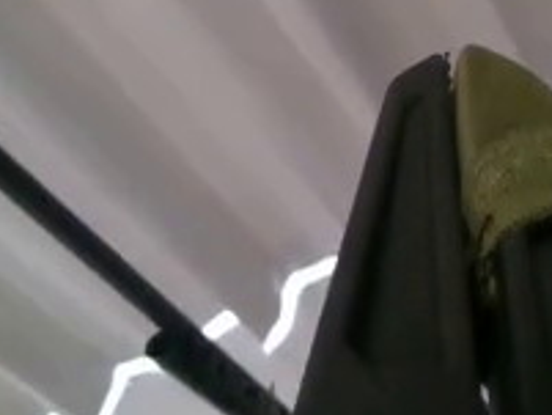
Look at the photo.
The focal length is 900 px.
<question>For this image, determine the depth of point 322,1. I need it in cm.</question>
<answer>126.8 centimeters from the camera.</answer>
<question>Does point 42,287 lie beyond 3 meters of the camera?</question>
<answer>no</answer>
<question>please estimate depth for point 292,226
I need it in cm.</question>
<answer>159.6 centimeters, roughly.</answer>
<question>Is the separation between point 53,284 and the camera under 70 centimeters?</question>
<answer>no</answer>
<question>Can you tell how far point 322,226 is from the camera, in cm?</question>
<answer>About 159.0 centimeters.</answer>
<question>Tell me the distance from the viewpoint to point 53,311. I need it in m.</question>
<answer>1.632 meters, roughly.</answer>
